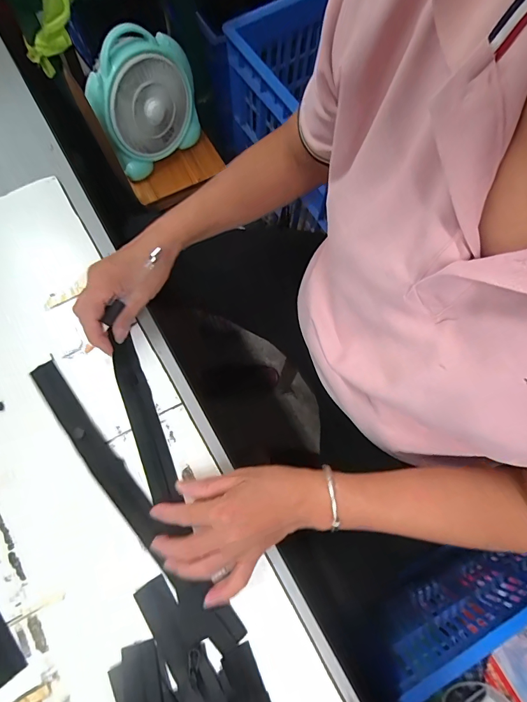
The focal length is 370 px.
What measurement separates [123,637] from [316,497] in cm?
22.5

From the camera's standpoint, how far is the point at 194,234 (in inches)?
16.80

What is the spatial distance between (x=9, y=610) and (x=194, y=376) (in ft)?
2.58

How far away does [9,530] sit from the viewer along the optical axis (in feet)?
1.20

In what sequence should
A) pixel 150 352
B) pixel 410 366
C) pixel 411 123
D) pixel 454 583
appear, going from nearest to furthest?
pixel 411 123 < pixel 410 366 < pixel 150 352 < pixel 454 583

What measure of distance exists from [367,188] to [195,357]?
0.91 m

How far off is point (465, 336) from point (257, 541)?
9.70 inches

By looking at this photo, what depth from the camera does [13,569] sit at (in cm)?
35.3

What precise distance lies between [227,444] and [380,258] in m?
0.87

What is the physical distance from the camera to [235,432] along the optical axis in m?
1.08

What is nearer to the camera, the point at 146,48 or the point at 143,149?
the point at 146,48

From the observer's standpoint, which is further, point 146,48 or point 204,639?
point 146,48

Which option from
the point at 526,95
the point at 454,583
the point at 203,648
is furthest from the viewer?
the point at 454,583

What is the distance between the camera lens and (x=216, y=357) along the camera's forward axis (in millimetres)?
1152

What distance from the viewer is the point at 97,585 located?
0.35m

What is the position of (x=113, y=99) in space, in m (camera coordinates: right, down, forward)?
(-0.294, -0.489, 0.740)

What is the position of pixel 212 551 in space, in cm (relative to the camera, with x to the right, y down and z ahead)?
(-4.6, 18.3, 32.8)

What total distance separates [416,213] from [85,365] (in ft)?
1.20

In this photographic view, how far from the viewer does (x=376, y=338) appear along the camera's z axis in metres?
0.34

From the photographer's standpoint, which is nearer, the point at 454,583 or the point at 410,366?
the point at 410,366

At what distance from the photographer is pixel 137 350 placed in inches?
16.92

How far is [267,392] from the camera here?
115.9cm

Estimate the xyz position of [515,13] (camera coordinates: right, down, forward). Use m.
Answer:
(0.104, -0.140, 0.162)
